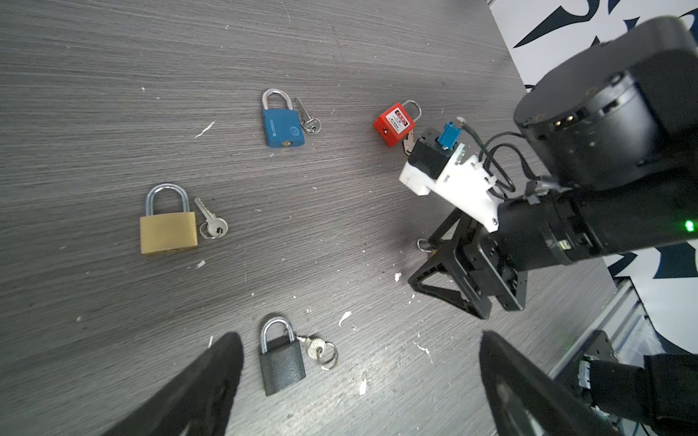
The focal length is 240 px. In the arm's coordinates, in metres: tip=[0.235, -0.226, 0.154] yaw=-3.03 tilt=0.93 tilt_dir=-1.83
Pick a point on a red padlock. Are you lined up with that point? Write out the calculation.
Red padlock: pixel (393, 124)
Spot straight below the gripper: (285, 329)
Error right in the picture: about 0.111 m
Error up in the picture: about 0.225 m
Picture right, in the arm's axes = (cos(yaw), sin(yaw)) = (cos(-3.03), sin(-3.03)) = (-0.994, -0.111)
Picture up, in the arm's axes = (-sin(yaw), cos(yaw)) = (0.111, -0.994)
Move = error right * picture right + error up * picture up = 0.111 * (-0.994, -0.111) + 0.225 * (0.111, -0.994) = (-0.085, -0.236) m
New position = tip + move = (0.235, -0.226) + (-0.085, -0.236) = (0.150, -0.462) m
Distance to move = sqrt((-0.085)^2 + (-0.236)^2) = 0.251 m
Lined up (within 0.02 m)? 0.251 >= 0.02, so no
